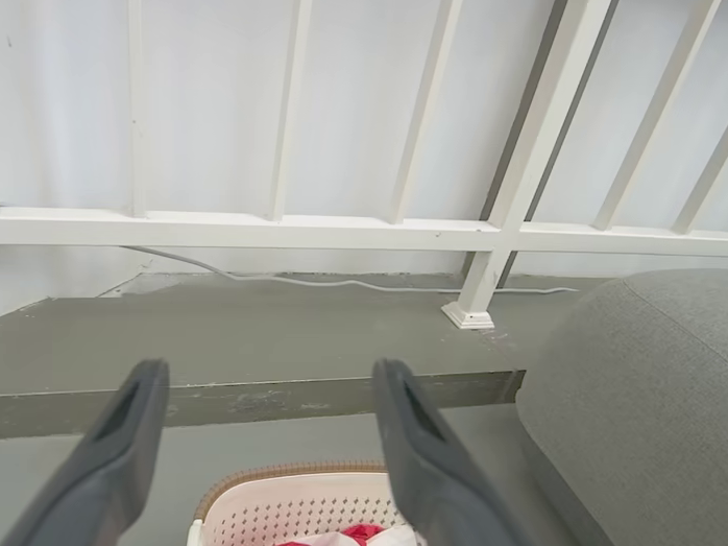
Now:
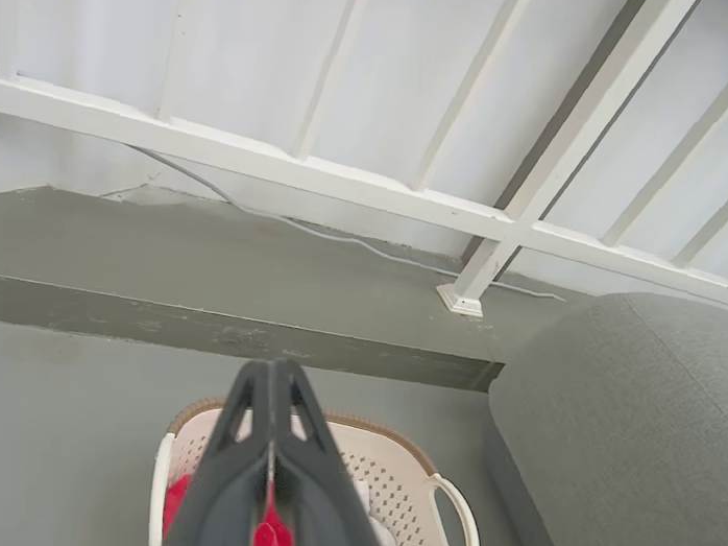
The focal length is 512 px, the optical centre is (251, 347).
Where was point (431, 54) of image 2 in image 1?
[377, 95]
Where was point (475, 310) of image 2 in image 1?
[485, 322]
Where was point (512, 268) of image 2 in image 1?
[515, 272]
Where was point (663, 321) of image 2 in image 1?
[669, 297]
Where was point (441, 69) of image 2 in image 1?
[390, 106]
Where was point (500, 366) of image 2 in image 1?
[522, 374]
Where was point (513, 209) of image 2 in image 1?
[496, 217]
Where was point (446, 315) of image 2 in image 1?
[458, 334]
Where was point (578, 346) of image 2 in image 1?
[590, 340]
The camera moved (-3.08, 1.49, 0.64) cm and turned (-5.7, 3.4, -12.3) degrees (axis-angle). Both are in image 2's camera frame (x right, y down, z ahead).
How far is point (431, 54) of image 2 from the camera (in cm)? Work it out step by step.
Match in image 1: (377, 95)
Lens distortion: small
Corrected for the turn = (377, 95) rotated by (5.7, -3.4, 12.3) degrees = (409, 65)
Parallax in x = 409 - 431 = -22 px
Pixels from centre = 409 - 251 = 158 px
Depth = (focal length * move right - pixels from centre * move ahead) / parallax = (512 * (-3.08) - 158 * 0.64) / (-22) = (-1576.96 - 101.12) / (-22) = -1678.08 / (-22) = 76.3 cm
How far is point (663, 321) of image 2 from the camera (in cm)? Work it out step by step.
Match in image 1: (669, 297)
Lens distortion: too large to triangulate
Depth: about 54.7 cm
